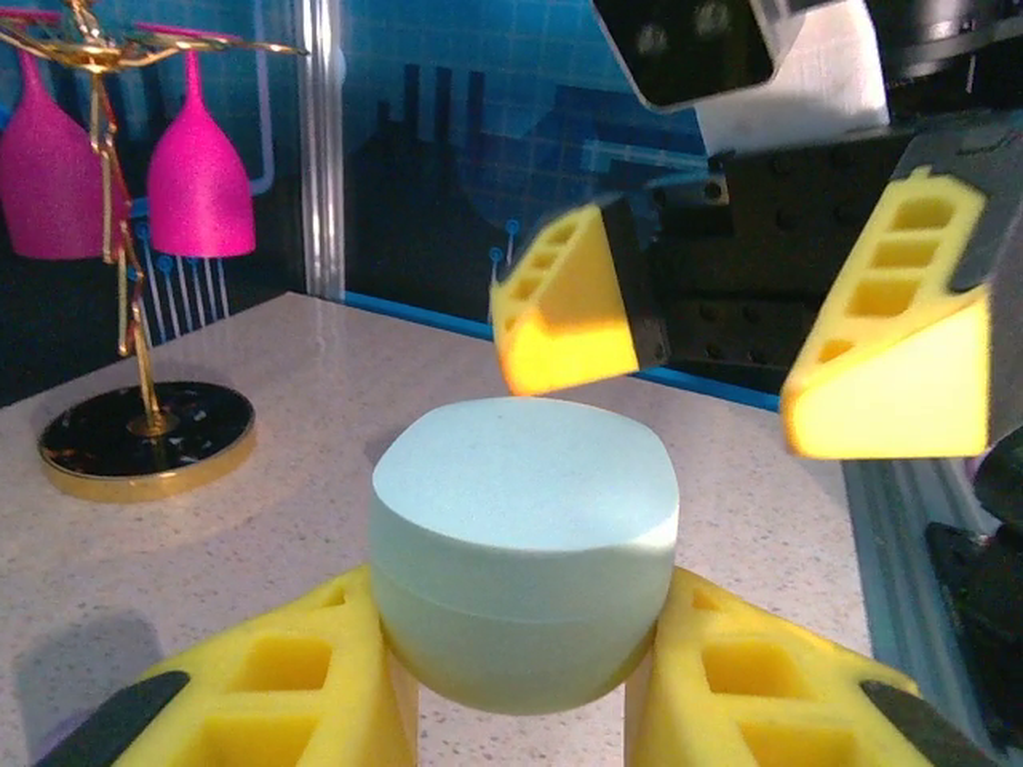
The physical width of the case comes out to 3.5 centimetres.
